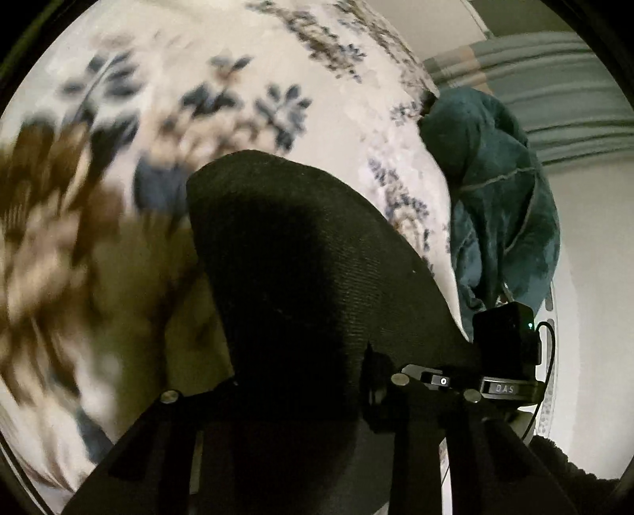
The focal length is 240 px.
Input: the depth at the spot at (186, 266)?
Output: 12.1 cm
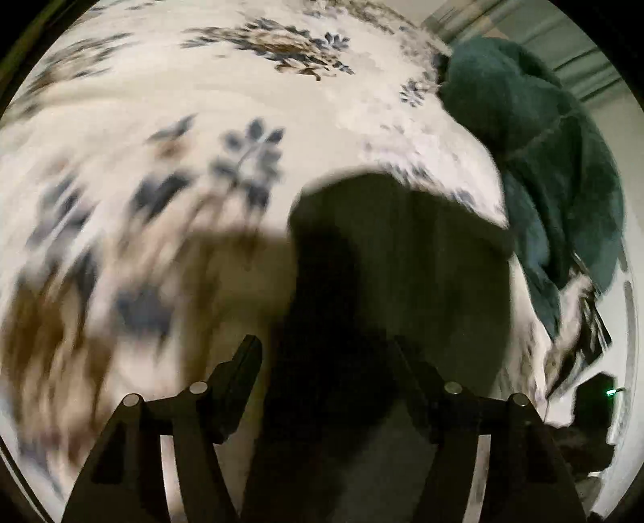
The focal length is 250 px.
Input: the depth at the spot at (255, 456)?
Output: 12.9 cm
